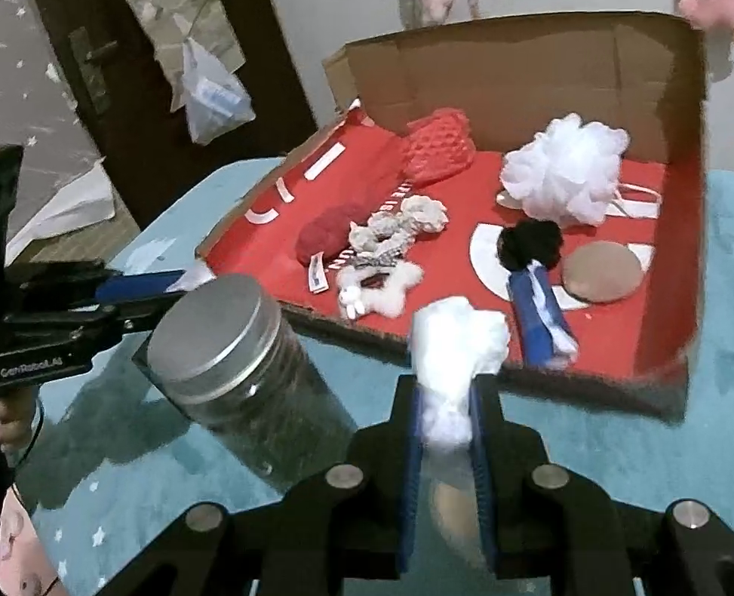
Which has the lower depth value, the spot at pixel (630, 201) or the spot at pixel (191, 229)? Answer in JSON.
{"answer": "spot at pixel (630, 201)"}
How far is the spot at pixel (191, 229) from the spot at pixel (254, 59)? Measure in inches. Answer in JSON.
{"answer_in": 44.6}
So how far away from us is the spot at pixel (254, 59) in this picture? Measure in inches. Answer in JSON.
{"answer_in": 55.9}
what is distance of the spot at pixel (580, 155) to the camera
Measure in inches. Answer in JSON.
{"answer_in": 11.0}
